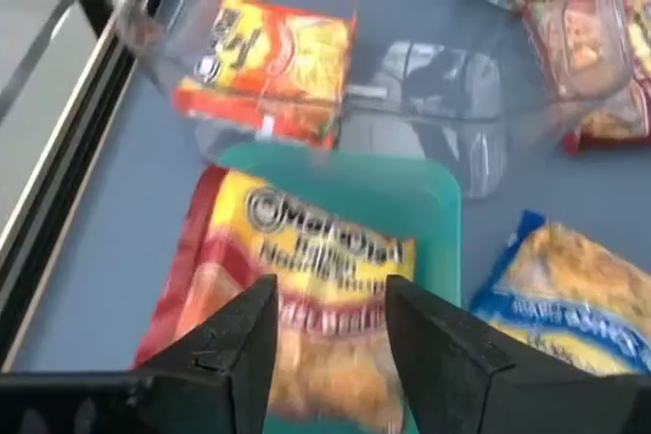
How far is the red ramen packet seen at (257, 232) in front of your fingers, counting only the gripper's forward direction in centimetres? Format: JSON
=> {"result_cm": 7.8}
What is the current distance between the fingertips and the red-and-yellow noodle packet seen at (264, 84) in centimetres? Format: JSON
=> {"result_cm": 18.4}
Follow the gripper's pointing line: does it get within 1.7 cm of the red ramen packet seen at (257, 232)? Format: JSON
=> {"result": false}
